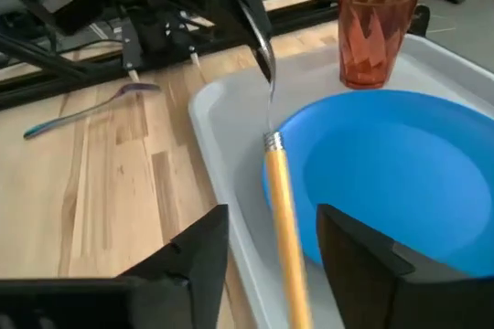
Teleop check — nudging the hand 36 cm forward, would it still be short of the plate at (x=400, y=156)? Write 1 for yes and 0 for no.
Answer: 0
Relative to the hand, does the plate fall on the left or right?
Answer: right
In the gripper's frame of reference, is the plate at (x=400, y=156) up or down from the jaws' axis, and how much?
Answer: down by 4.3 cm
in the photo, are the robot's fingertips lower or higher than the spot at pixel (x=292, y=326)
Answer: higher
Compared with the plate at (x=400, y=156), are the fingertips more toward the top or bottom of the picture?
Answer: bottom
